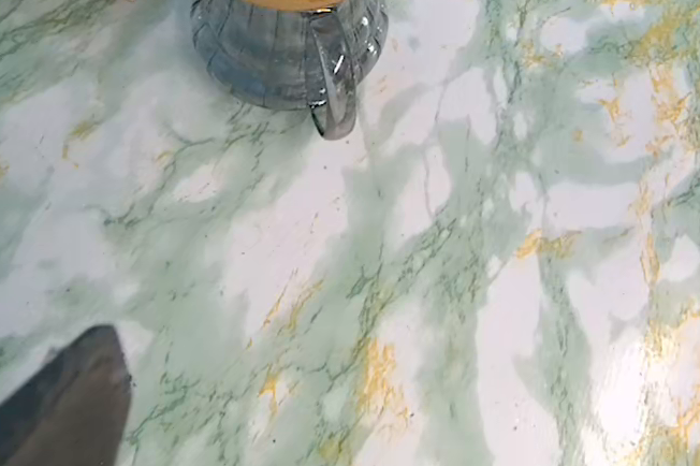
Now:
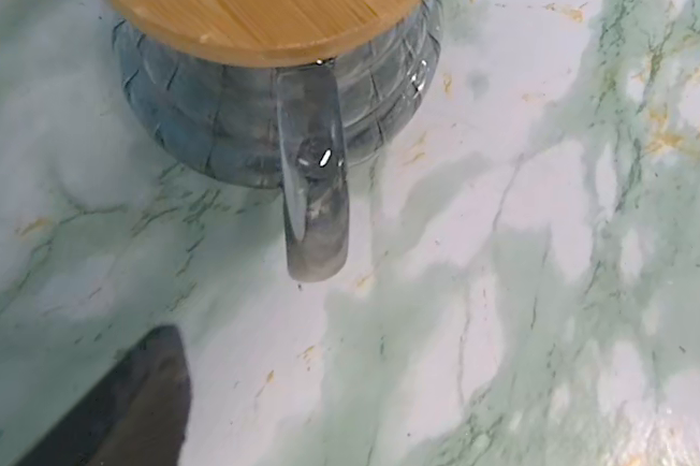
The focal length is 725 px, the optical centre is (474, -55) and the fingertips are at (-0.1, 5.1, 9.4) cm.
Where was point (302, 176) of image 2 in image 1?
[329, 66]
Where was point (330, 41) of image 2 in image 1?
out of view
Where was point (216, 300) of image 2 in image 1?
[278, 179]
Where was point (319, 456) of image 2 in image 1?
[352, 252]
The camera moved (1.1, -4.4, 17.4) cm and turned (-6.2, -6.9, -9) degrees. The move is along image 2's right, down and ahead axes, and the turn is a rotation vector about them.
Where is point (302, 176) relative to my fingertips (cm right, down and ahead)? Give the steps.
In image 1: (329, 66)
Lens distortion: small
Without the rotation = (329, 66) rotated by (6.2, 6.9, 9) degrees = (408, -31)
Disparity in y = -31 - 176 = -207 px
Pixels from centre = -31 - (-55) = 24 px
Depth = (focal length · move down - pixels from centre · move ahead) / disparity = (725 · (-4.4) - 24 · 17.4) / (-207) = (-3190 - 417.6) / (-207) = -3607.6 / (-207) = 17.4 cm
Right of the camera ≈ -4.2 cm
Down from the camera ≈ 5.2 cm
Offset = (right, down, depth) - fingertips = (-4.2, 5.2, 17.4) - (-0.1, 5.1, 9.4) = (-4.1, 0.1, 8.0) cm
Is that point where the fingertips would close? no
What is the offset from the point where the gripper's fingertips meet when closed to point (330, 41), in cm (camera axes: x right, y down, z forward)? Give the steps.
In image 1: out of view, so can't triangulate
Depth ≈ 16.1 cm
Right of the camera = (x - centre x) · depth / focal length = (330 - 474) · 16.1 / 725 = -3.2 cm
Down from the camera = (y - centre y) · depth / focal length = (41 - (-55)) · 16.1 / 725 = 2.1 cm
Offset = (right, down, depth) - fingertips = (-3.2, 2.1, 16.1) - (-0.1, 5.1, 9.4) = (-3.1, -3.0, 6.7) cm
Is that point where the fingertips would close? no
